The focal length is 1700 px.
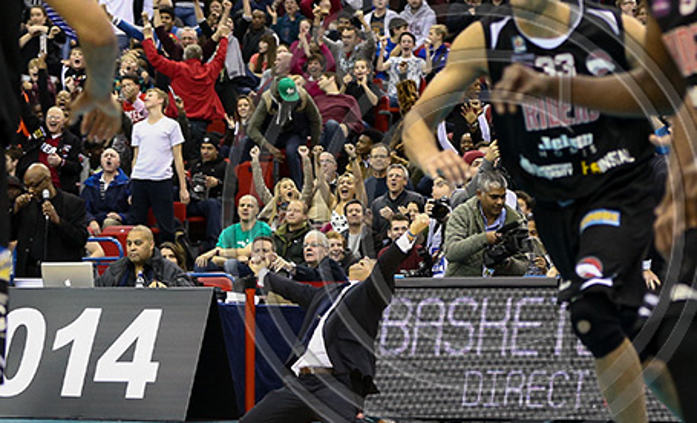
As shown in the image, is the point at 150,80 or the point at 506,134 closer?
the point at 506,134

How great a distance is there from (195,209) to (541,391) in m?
6.47

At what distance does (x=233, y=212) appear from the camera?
1618 centimetres

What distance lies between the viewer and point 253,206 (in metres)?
15.2

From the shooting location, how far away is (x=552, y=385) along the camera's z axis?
1262cm

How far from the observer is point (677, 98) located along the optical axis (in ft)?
17.0

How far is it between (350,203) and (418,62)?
2.79 m

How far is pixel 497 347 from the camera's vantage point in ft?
41.8

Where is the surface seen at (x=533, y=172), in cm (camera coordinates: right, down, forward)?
(72, -15, 656)

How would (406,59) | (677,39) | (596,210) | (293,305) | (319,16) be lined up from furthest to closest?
(319,16)
(406,59)
(293,305)
(596,210)
(677,39)

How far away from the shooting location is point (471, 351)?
42.3ft

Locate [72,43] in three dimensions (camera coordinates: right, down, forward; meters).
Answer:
(-3.74, -2.28, 23.53)

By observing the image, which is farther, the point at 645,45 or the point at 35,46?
the point at 35,46

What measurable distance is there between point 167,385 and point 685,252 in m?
9.64

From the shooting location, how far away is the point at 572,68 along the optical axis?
649cm

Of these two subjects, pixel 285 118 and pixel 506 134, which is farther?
pixel 285 118

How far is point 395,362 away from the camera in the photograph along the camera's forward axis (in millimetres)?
13112

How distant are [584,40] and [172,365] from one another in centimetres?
818

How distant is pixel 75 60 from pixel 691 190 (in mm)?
17736

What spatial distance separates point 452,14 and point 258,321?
6896 millimetres

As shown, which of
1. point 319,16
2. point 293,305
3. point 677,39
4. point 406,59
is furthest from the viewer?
point 319,16

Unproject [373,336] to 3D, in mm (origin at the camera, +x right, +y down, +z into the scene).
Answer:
(175, 890, 12155)

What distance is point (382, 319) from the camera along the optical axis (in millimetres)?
13011
